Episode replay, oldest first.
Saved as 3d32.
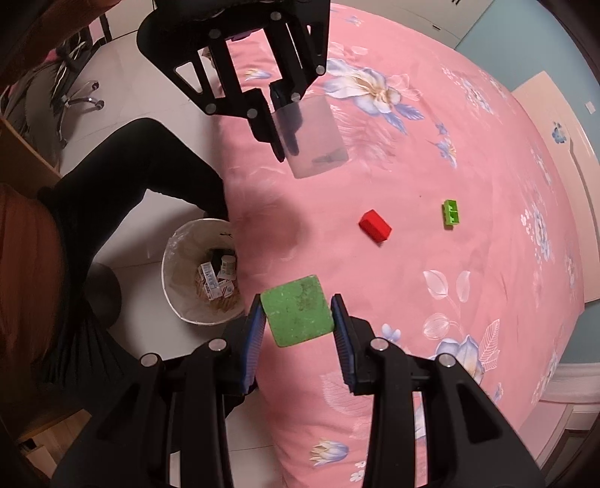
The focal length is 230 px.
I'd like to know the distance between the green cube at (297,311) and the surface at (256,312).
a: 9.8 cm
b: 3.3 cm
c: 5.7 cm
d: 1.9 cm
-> d
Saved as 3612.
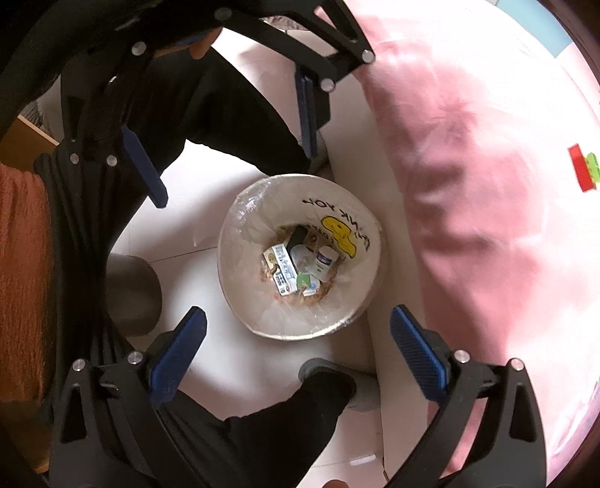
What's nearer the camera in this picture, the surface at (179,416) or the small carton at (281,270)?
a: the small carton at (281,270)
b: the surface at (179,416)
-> b
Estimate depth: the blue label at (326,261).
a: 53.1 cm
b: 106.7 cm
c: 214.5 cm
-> a
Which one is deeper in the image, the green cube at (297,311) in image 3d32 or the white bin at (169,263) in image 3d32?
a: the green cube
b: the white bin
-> b
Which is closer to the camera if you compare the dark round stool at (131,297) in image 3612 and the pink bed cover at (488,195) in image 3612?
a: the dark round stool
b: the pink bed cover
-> b
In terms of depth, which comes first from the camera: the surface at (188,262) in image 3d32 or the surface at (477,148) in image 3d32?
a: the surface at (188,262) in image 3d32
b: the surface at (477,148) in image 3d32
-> b
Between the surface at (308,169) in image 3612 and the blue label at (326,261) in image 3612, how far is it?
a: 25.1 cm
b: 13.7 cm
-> a
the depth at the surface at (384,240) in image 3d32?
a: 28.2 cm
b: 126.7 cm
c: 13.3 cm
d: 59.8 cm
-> a
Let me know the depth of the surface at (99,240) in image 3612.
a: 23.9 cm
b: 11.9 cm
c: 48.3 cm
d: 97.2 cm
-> a
